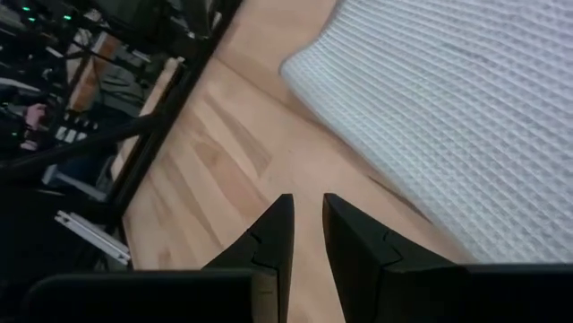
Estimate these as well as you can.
[request] What is the distance between the camera and the point at (266, 161)? Reply in plain English.
[reply] 13.8 in from the camera.
[request] From this vantage point, how far off is the point at (254, 139)? Reply in plain English.
[reply] The point at (254, 139) sits about 14.9 in away.
[request] what is distance of the point at (180, 188) to the camera
Reply in plain English.
[reply] The camera is 18.4 in from the point at (180, 188).
[request] What's the camera's distance to the point at (176, 235)? Reply in plain English.
[reply] It's roughly 17.2 in from the lens.
[request] Let me know whether the point at (522, 212) is farther from the camera than 12 in. Reply YES or NO.
[reply] NO
[request] Note to self: check how much farther the point at (79, 101) is from the camera than the point at (521, 85). Reply in plain English.
[reply] The point at (79, 101) is farther by 44.0 in.
[request] How distant is the point at (521, 85) from the point at (176, 235)? Reply in plain English.
[reply] Looks like 17.1 in.
